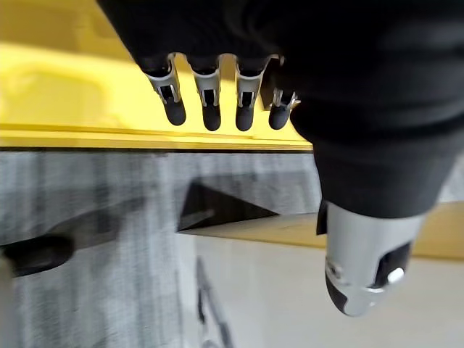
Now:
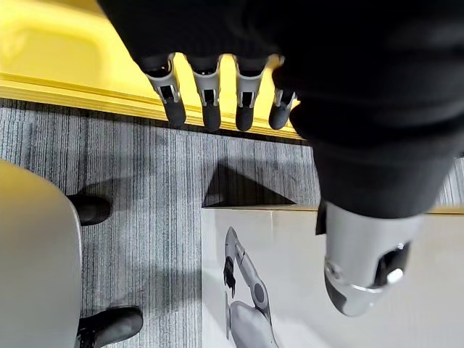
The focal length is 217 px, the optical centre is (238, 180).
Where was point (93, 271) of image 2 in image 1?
[57, 319]
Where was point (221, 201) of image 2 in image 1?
[197, 222]
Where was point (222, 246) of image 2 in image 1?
[195, 276]
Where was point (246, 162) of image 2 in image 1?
[222, 178]
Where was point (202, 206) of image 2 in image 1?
[176, 230]
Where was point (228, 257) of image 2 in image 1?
[199, 290]
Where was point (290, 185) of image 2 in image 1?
[270, 196]
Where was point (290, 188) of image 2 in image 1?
[271, 199]
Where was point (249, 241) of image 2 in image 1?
[215, 273]
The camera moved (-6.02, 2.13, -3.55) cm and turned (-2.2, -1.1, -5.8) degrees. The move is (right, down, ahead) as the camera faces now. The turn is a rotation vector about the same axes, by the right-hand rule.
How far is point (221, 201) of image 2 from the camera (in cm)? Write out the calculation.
Same point in image 1: (197, 222)
Lens distortion: small
Without the rotation = (197, 222) rotated by (2.2, 1.1, 5.8) degrees = (198, 209)
Disparity in x = 198 - 221 = -23 px
Pixels from centre = 198 - 238 = -40 px
Depth = (focal length * move right - pixels from centre * move ahead) / disparity = (217 * (-6.02) - (-40) * (-3.55)) / (-23) = (-1306.34 - 142) / (-23) = -1448.34 / (-23) = 63.0 cm
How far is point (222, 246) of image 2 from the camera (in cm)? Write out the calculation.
Same point in image 1: (195, 276)
Lens distortion: small
Without the rotation = (195, 276) rotated by (2.2, 1.1, 5.8) degrees = (191, 261)
Disparity in x = 191 - 222 = -31 px
Pixels from centre = 191 - 238 = -47 px
Depth = (focal length * move right - pixels from centre * move ahead) / disparity = (217 * (-6.02) - (-47) * (-3.55)) / (-31) = (-1306.34 - 166.85) / (-31) = -1473.19 / (-31) = 47.5 cm
